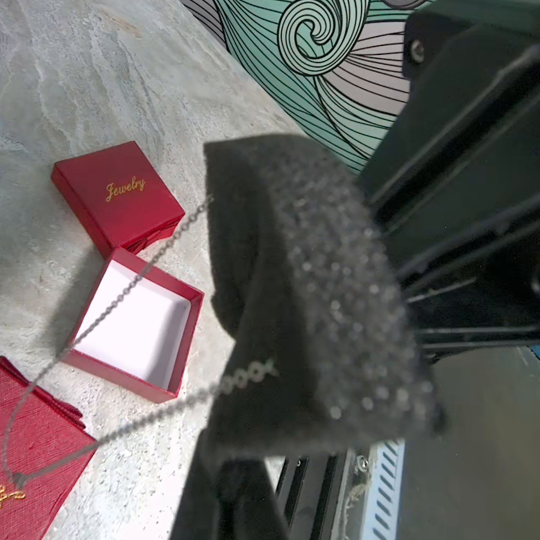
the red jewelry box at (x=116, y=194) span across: 3 in
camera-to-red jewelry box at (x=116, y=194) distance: 13 in
